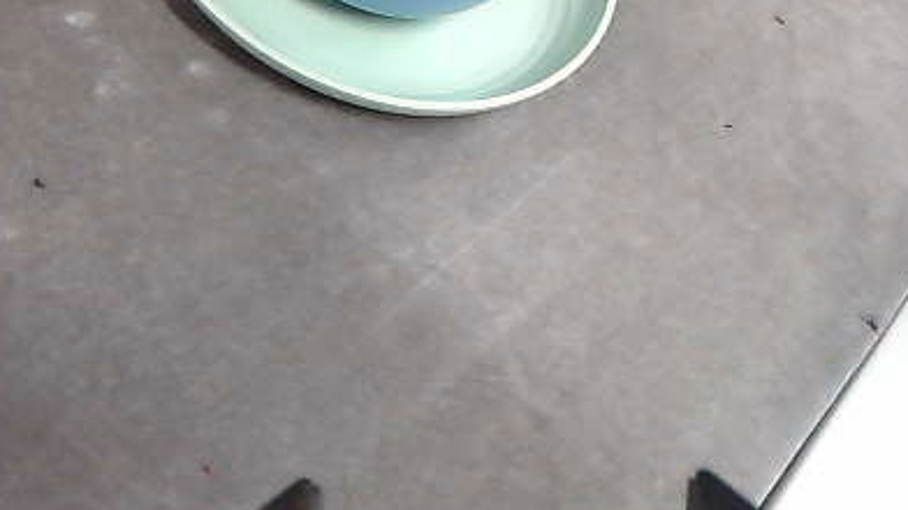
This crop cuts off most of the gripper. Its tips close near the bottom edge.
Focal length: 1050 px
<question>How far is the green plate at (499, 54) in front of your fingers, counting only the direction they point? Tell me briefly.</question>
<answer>0.333 m from the fingertips.</answer>
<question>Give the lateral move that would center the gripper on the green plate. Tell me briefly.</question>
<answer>Close to 0.005 m left.</answer>
